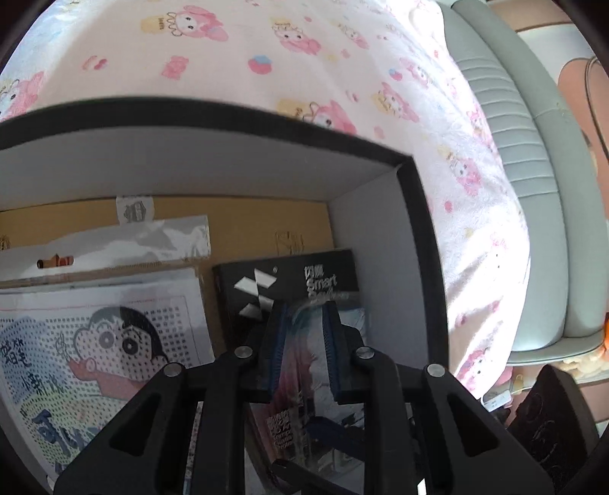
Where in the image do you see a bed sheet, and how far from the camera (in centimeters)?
(304, 57), 23.0 centimeters

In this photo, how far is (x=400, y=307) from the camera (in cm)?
14.9

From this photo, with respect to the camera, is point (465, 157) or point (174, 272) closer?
point (174, 272)

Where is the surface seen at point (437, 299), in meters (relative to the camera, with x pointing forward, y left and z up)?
(0.125, -0.084, -0.032)

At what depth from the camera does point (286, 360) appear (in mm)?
127

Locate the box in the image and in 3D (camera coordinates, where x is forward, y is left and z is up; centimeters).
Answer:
[418,213], at (13.4, -7.4, 2.2)

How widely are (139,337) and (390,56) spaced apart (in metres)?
0.57

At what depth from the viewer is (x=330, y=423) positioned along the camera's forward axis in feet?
0.33

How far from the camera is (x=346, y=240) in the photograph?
7.49 inches

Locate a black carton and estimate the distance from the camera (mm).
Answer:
(289, 281), 140 mm

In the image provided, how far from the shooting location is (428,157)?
305 mm

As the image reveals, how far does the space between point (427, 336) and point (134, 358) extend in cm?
17.1

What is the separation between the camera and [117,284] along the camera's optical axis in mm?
87

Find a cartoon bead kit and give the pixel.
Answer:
(99, 342)

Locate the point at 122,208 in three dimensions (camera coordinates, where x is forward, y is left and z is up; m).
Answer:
(0.109, 0.108, 0.024)

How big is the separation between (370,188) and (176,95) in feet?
0.57

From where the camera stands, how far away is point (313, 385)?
12.9 cm

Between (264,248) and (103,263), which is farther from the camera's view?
(264,248)

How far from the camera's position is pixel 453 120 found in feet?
1.13

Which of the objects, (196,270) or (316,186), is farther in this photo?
(316,186)

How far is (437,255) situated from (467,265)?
237mm
